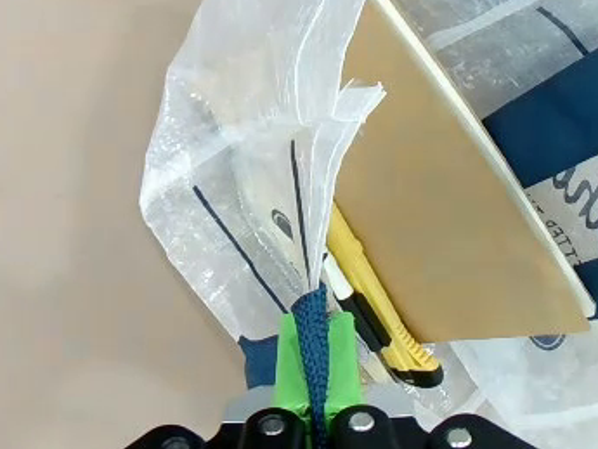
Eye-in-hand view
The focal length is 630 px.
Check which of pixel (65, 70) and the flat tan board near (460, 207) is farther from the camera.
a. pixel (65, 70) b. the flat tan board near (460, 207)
a.
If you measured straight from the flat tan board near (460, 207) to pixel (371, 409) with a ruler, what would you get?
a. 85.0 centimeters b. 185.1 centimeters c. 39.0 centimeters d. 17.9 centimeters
d.
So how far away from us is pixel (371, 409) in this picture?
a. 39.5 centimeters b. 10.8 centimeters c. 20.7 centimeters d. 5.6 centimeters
b.
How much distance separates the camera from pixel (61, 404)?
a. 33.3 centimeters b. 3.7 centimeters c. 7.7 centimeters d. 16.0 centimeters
a.
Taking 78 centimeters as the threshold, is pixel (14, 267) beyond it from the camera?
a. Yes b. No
b.
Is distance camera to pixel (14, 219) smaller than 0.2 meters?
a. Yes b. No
b.
